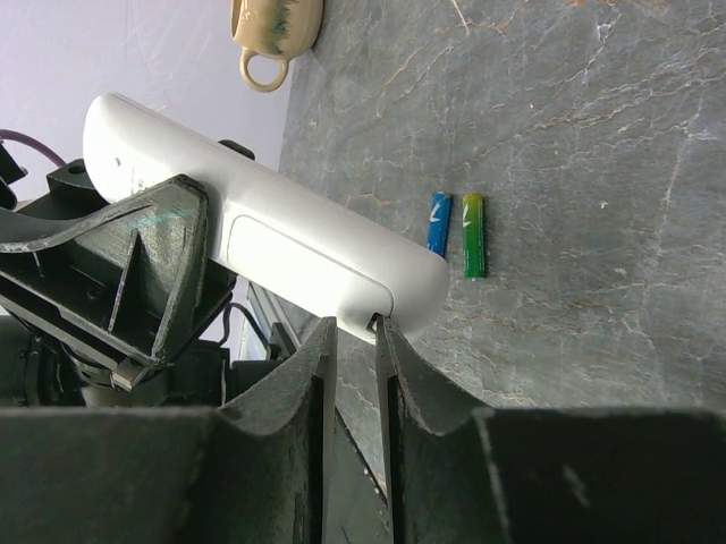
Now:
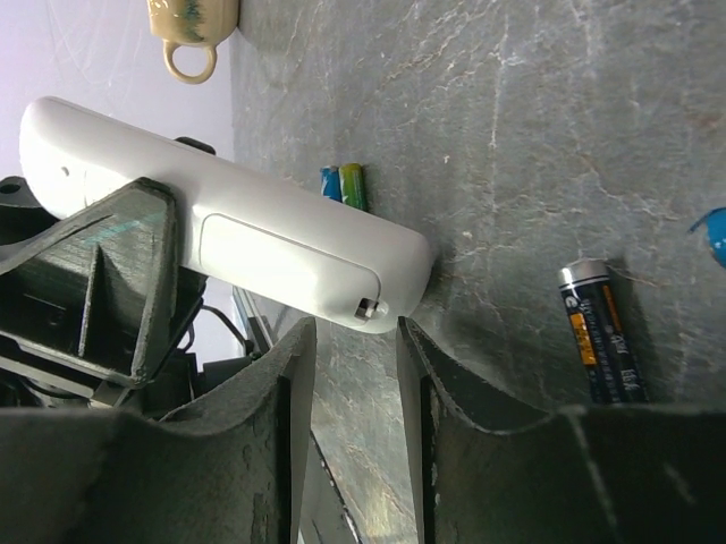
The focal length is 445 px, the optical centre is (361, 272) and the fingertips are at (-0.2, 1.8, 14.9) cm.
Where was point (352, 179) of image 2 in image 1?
[476, 208]
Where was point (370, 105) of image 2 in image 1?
[505, 146]
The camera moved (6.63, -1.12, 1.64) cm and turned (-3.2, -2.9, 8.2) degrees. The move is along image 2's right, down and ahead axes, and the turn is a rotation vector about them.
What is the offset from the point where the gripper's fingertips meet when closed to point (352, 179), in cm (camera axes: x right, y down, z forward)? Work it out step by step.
Same point in image 1: (476, 208)
Lens distortion: small
Corrected for the turn = (476, 208) rotated by (3.2, 2.9, -8.2) degrees = (489, 164)
Disparity in x = 489 - 352 = 137 px
Pixels from centre = 489 - 361 = 128 px
Depth = (focal length * move right - pixels from centre * move ahead) / disparity = (445 * 6.63 - 128 * 1.64) / 137 = (2950.35 - 209.92) / 137 = 2740.43 / 137 = 20.0 cm
Right of the camera = (x - centre x) * depth / focal length = (352 - 361) * 20.0 / 445 = -0.4 cm
Down from the camera = (y - centre y) * depth / focal length = (179 - 272) * 20.0 / 445 = -4.2 cm
From the fingertips = (right, down, depth) - fingertips = (-0.4, -4.2, 20.0) - (-0.2, 1.8, 14.9) = (-0.2, -6.0, 5.1) cm
Between the fingers? no
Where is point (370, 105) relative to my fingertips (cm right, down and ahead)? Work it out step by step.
Same point in image 1: (505, 146)
Lens distortion: small
Corrected for the turn = (505, 146) rotated by (3.2, 2.9, -8.2) degrees = (511, 95)
Disparity in x = 511 - 370 = 141 px
Pixels from centre = 511 - 361 = 150 px
Depth = (focal length * move right - pixels from centre * move ahead) / disparity = (445 * 6.63 - 150 * 1.64) / 141 = (2950.35 - 246) / 141 = 2704.35 / 141 = 19.2 cm
Right of the camera = (x - centre x) * depth / focal length = (370 - 361) * 19.2 / 445 = 0.4 cm
Down from the camera = (y - centre y) * depth / focal length = (105 - 272) * 19.2 / 445 = -7.2 cm
From the fingertips = (right, down, depth) - fingertips = (0.4, -7.2, 19.2) - (-0.2, 1.8, 14.9) = (0.6, -9.0, 4.3) cm
Between the fingers? no
